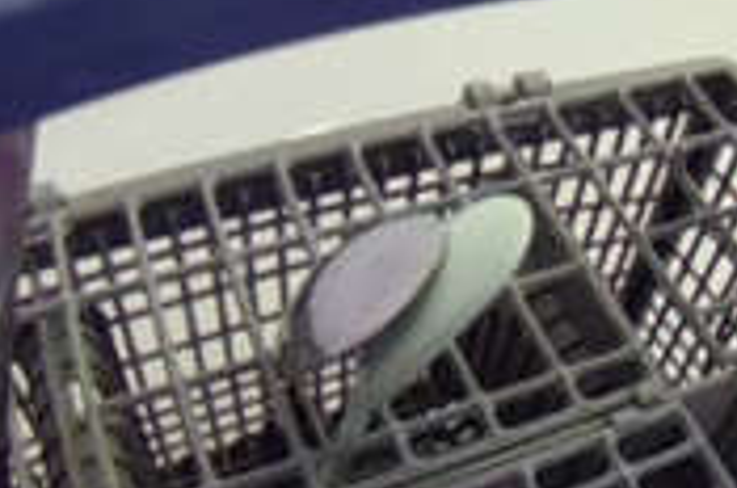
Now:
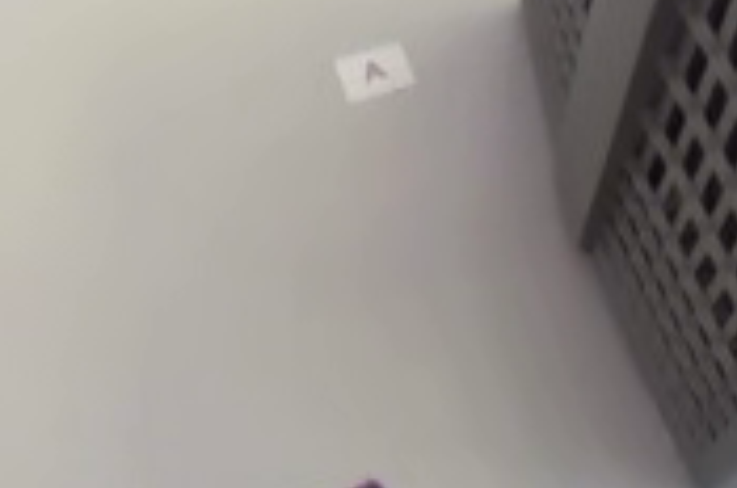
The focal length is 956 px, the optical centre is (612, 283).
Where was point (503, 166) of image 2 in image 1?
out of view
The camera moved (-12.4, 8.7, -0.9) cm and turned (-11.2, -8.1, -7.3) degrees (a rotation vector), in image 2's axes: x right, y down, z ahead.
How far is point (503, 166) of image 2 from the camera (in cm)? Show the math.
Same point in image 1: out of view, so can't triangulate
Depth ~ 22.8 cm
